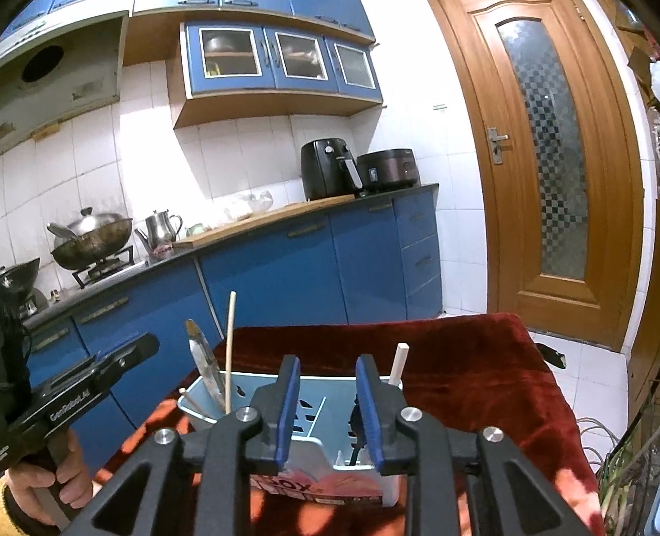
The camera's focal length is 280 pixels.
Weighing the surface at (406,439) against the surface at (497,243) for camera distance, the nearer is the surface at (406,439).
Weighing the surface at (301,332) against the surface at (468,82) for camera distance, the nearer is the surface at (301,332).
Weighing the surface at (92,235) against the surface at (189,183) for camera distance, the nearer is the surface at (92,235).
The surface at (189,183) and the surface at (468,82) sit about 140.5 cm from each other.
